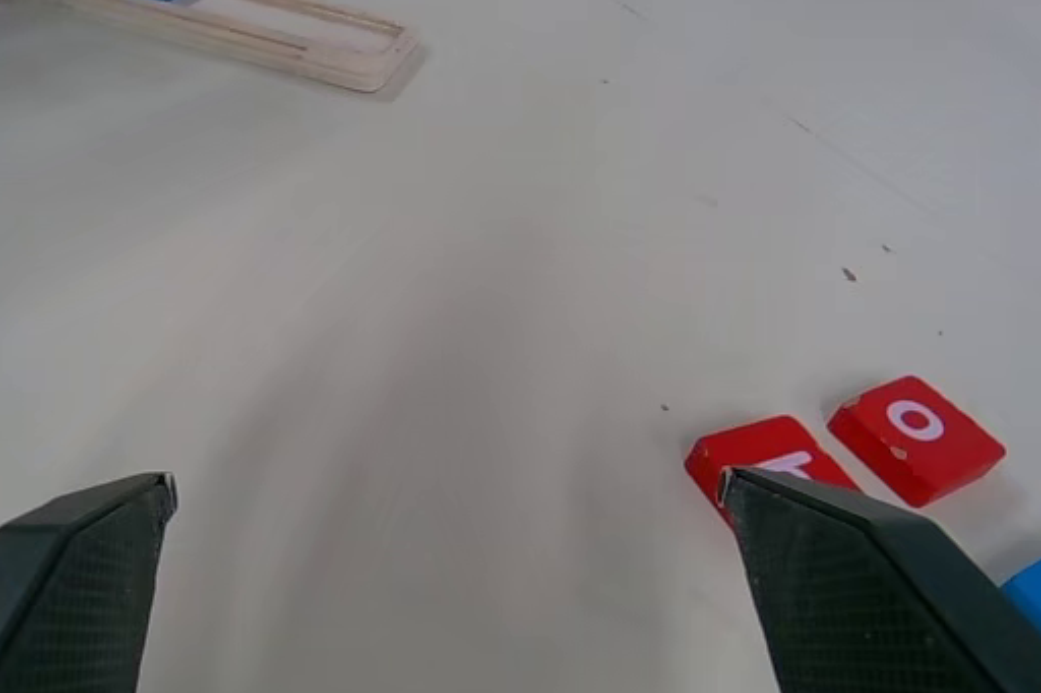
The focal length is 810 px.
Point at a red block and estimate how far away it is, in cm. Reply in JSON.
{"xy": [901, 427], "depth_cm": 19.3}
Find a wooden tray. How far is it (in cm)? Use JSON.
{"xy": [332, 45], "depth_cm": 30.6}
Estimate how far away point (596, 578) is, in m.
0.170
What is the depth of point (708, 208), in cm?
26.6
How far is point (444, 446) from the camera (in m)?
0.188
